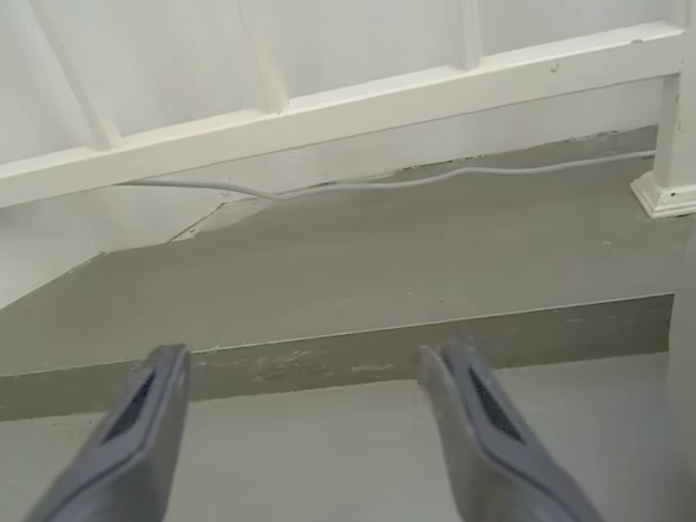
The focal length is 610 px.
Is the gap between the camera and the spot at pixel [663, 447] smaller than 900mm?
yes
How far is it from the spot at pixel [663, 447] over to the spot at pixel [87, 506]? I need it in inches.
Roughly 21.8in in a straight line.
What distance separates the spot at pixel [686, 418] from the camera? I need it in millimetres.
387mm or so.
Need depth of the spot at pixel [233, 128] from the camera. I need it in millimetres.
Maybe 638mm.
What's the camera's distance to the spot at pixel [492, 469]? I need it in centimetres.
Maybe 8.2cm.
